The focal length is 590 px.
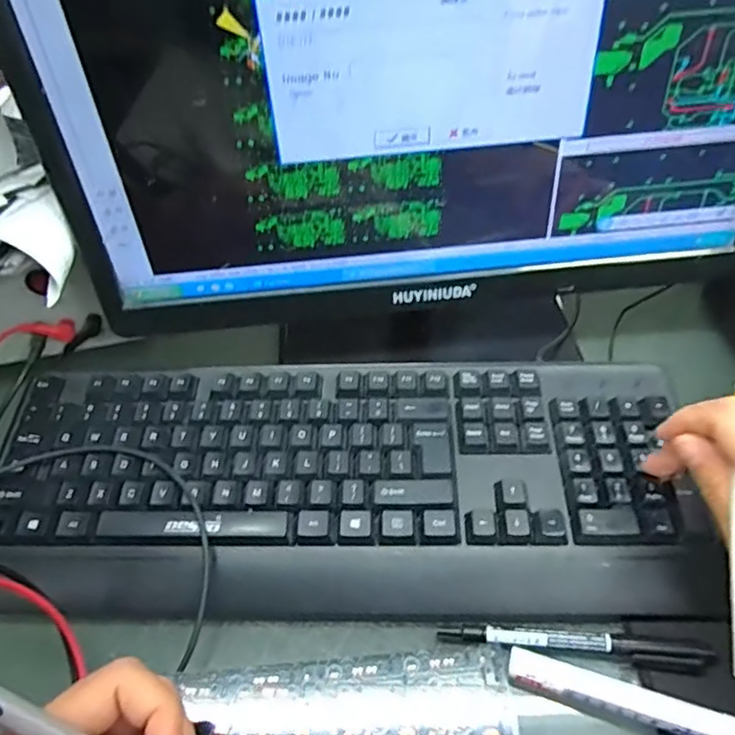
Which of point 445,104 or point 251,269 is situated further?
point 251,269

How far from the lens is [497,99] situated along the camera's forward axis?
0.334 metres

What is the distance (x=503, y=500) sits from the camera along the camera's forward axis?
34.4cm

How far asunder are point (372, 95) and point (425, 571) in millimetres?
270

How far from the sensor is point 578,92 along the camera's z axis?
1.096 feet

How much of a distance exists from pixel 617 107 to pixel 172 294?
29.5 cm

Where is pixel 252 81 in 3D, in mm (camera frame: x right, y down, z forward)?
(-61, -152, 318)

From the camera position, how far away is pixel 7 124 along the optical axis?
342 millimetres

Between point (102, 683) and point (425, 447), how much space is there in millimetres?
211

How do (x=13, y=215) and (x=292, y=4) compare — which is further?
(x=13, y=215)

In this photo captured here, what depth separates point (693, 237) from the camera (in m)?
0.398

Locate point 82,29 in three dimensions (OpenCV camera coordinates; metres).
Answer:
(-0.148, -0.176, 0.312)

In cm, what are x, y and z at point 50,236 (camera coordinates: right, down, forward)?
(-19.2, -7.9, 36.1)

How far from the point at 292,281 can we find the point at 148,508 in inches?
6.66

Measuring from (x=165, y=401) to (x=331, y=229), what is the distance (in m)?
0.159

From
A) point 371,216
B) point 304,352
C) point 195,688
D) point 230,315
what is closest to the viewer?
point 195,688

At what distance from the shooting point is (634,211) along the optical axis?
0.383 meters

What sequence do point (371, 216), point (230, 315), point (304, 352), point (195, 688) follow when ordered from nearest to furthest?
point (195, 688), point (371, 216), point (230, 315), point (304, 352)

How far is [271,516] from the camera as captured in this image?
348mm

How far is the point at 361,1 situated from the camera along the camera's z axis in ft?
0.986

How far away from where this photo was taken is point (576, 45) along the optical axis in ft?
1.043

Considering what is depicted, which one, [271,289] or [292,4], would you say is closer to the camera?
[292,4]

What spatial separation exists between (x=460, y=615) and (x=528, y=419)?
4.95 inches
